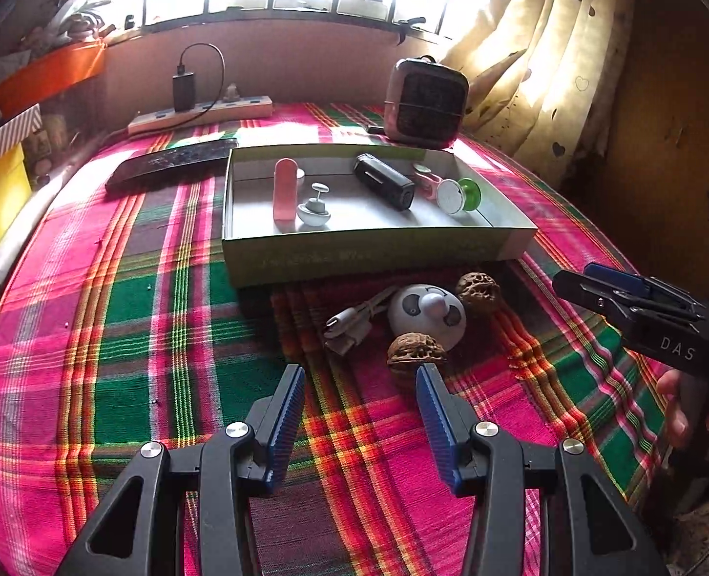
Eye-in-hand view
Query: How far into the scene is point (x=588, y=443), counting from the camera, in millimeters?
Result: ~126 millimeters.
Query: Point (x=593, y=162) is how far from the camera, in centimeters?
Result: ~75.4 centimeters.
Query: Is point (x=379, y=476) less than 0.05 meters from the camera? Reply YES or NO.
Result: NO.
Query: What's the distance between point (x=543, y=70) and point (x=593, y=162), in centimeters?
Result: ~41.1 centimeters.
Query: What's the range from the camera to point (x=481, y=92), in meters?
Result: ~0.562 meters.
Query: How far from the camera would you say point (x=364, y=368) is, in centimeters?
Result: ~15.2 centimeters.
